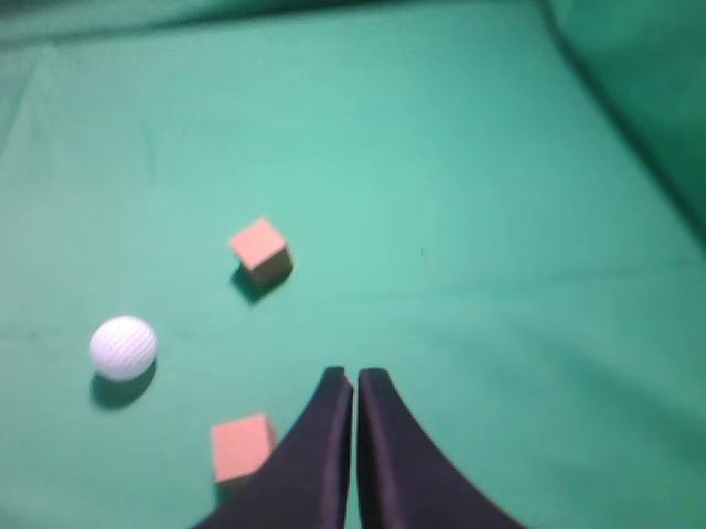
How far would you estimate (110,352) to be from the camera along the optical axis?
13.15 inches

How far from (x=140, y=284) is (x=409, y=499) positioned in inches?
14.61

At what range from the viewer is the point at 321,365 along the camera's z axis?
1.144ft

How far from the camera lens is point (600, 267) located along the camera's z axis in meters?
0.358

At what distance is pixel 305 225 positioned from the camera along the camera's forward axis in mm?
411

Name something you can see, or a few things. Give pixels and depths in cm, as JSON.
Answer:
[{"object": "ball", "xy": [121, 348], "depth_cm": 33.4}]

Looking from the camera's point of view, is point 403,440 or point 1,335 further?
point 1,335

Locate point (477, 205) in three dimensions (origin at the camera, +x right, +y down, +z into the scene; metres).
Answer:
(0.090, -0.029, 0.399)

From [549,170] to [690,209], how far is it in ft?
0.311

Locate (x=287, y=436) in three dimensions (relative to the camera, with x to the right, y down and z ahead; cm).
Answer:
(-1.1, 3.1, 8.6)

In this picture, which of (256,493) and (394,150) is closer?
(256,493)

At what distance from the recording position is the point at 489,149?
42.7 centimetres

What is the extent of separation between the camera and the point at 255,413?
33.8 cm

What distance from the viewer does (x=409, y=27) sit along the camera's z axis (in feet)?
1.733

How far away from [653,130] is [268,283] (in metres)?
0.296

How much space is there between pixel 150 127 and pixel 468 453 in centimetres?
38.4

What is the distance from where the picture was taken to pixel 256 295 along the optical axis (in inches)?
15.09

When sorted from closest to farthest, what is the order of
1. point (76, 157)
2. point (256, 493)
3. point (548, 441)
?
point (256, 493) → point (548, 441) → point (76, 157)
